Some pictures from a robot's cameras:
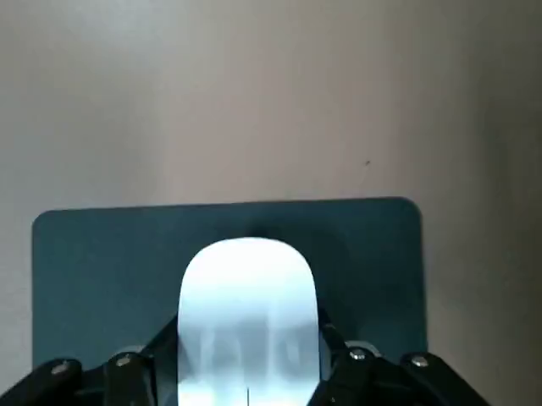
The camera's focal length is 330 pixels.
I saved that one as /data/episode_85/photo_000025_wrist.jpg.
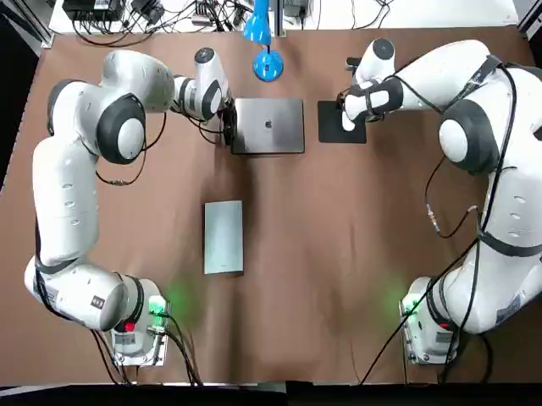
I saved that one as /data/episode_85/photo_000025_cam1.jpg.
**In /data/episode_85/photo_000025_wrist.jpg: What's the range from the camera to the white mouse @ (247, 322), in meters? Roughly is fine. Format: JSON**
{"result_m": 0.13}

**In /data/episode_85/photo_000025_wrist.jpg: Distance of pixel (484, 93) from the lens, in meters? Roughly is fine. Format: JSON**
{"result_m": 0.17}

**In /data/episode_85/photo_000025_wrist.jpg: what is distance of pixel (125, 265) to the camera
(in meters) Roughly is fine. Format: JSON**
{"result_m": 0.18}

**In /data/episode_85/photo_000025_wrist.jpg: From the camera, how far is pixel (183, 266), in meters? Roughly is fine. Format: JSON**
{"result_m": 0.18}

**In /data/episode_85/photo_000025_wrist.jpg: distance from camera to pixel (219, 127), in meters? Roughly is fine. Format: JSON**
{"result_m": 0.18}

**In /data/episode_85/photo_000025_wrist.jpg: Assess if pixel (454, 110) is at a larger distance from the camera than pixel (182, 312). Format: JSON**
{"result": true}

